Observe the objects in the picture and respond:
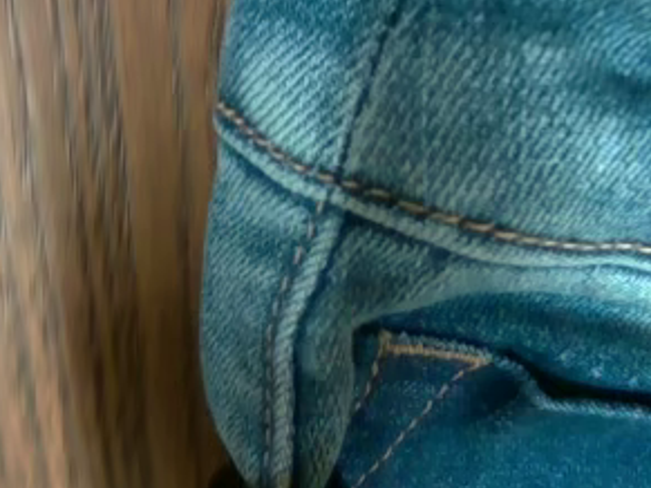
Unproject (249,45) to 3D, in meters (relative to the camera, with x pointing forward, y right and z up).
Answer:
(0.074, -0.008, 0.020)

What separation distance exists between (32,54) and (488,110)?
0.048 m

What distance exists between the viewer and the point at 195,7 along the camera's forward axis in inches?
2.83

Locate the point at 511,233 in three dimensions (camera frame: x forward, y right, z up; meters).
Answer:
(0.088, 0.022, 0.001)

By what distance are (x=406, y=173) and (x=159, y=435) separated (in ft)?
0.145

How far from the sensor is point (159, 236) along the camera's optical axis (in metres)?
0.080

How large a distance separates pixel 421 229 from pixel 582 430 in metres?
0.045

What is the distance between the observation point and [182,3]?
0.071 m

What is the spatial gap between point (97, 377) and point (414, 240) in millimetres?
41

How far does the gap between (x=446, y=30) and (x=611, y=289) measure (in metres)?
0.044

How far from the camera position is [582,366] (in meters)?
0.103

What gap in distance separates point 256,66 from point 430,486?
0.212 feet

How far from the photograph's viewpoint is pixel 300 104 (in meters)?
0.076

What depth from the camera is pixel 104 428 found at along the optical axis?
0.087m

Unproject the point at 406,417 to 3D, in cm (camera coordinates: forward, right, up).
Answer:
(9.8, 1.1, -2.3)

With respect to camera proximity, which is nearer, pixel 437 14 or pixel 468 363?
pixel 437 14

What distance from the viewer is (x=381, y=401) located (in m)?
0.096

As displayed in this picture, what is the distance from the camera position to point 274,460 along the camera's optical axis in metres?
0.083

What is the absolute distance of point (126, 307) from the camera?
8.2cm
